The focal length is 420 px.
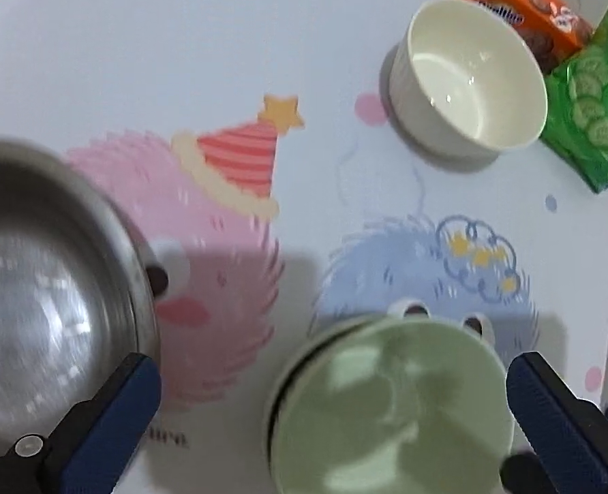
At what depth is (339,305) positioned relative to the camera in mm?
249

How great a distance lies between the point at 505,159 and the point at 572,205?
8.5 cm

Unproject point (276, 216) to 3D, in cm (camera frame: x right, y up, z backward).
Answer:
(-1.6, 1.8, -24.6)

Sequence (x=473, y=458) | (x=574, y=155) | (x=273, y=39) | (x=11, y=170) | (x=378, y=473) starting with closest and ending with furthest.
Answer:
(x=11, y=170) → (x=473, y=458) → (x=378, y=473) → (x=273, y=39) → (x=574, y=155)

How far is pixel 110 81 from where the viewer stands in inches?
9.00

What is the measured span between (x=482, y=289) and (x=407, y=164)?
0.10m

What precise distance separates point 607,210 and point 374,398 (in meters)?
0.30

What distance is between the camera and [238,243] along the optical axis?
239mm

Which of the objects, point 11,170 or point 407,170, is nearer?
point 11,170

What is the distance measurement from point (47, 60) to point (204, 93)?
0.374ft

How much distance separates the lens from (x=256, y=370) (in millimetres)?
232

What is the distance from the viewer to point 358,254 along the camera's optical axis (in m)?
0.26

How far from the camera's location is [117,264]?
0.17 metres

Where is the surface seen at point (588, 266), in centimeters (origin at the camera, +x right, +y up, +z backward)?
(25.2, -1.9, -31.1)

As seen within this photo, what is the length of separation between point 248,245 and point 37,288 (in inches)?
5.01

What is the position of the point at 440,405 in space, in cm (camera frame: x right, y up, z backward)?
(7.4, -8.8, -21.0)

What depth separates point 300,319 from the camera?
0.795 feet

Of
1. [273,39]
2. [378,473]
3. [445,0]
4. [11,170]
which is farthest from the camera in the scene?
[273,39]

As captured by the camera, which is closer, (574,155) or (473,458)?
(473,458)

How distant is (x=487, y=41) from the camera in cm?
25.9

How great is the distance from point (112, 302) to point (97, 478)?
0.14 metres

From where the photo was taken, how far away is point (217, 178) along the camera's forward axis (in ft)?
0.79

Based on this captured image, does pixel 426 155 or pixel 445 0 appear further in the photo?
pixel 426 155
